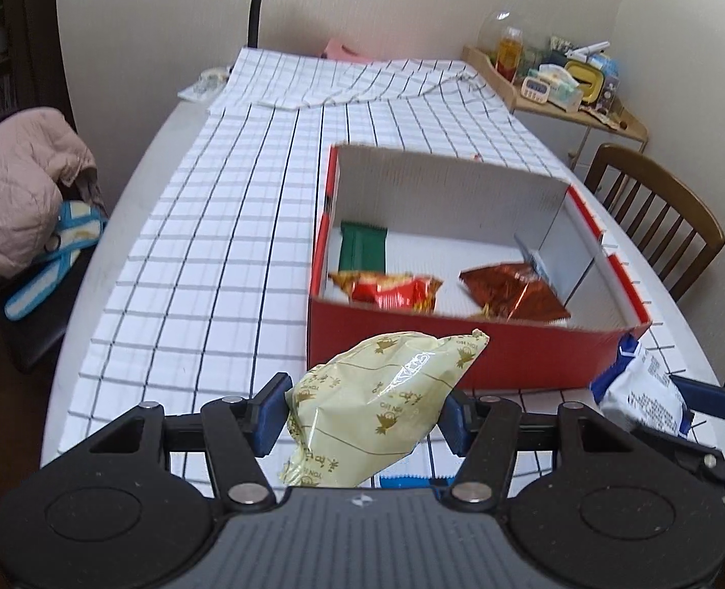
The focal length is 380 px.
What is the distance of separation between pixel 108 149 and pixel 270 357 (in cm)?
116.7

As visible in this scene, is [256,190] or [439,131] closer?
[256,190]

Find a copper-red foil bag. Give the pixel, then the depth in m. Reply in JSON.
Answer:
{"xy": [512, 291], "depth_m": 0.344}

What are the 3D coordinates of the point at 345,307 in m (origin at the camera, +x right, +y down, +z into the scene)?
(-0.011, 0.008, 0.233)

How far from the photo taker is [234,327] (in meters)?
0.339

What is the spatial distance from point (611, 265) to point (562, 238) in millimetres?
103

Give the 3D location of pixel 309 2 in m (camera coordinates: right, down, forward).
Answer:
(-0.151, -0.827, 0.840)

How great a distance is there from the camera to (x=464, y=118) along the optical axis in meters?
0.763

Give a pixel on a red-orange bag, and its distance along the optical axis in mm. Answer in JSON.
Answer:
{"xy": [391, 291], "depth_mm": 301}

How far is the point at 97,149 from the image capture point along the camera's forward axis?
3.262ft

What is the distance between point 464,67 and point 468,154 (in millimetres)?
445

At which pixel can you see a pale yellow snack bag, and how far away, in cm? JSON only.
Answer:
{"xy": [379, 408], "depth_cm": 11.3}

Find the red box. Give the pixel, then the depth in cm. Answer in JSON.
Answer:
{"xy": [522, 359], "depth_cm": 27.7}

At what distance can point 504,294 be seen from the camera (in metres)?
0.352

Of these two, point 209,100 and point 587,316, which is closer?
point 587,316

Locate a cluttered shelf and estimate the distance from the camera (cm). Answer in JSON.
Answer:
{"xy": [563, 77], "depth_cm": 86.9}

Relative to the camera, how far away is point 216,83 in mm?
764

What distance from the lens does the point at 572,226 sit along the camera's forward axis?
38.5cm

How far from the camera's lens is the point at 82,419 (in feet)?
0.821

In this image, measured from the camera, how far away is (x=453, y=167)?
39.0 centimetres

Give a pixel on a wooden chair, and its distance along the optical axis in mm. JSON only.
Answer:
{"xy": [655, 215], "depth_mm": 898}

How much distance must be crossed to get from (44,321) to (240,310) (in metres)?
0.664
